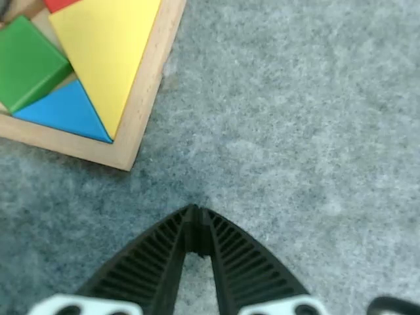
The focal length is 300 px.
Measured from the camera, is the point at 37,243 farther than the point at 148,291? Yes
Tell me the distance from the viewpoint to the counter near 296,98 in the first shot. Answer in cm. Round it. 14
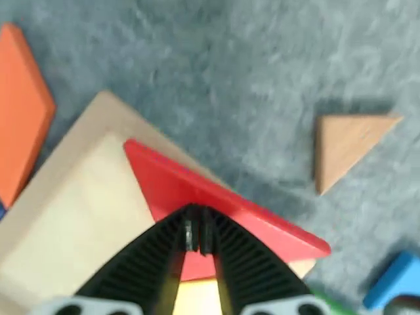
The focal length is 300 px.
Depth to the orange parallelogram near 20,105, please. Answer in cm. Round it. 12
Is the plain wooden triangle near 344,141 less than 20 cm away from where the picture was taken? Yes
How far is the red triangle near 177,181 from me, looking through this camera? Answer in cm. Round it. 12
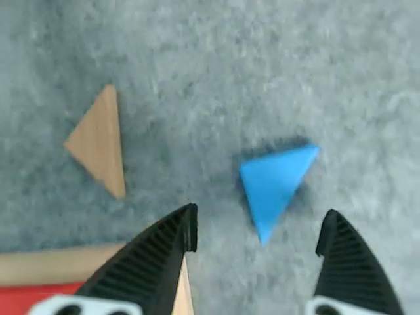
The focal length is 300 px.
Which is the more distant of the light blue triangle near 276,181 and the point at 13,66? point at 13,66
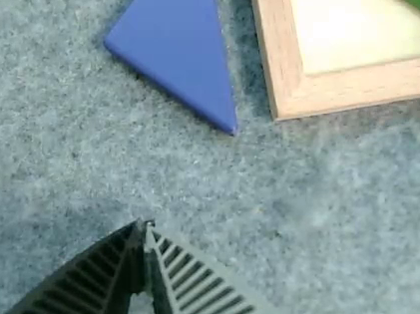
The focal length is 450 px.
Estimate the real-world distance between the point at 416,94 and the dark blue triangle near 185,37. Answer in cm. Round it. 6
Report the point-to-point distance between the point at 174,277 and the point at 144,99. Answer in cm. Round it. 6
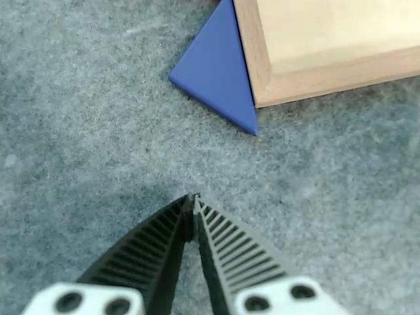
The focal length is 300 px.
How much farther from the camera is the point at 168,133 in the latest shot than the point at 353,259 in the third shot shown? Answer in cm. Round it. 5
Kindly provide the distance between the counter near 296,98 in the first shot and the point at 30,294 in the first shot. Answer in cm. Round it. 15
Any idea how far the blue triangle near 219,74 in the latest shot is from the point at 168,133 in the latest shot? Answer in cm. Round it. 3
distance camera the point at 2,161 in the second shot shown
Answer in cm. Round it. 12
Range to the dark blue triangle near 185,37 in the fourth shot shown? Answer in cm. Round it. 13
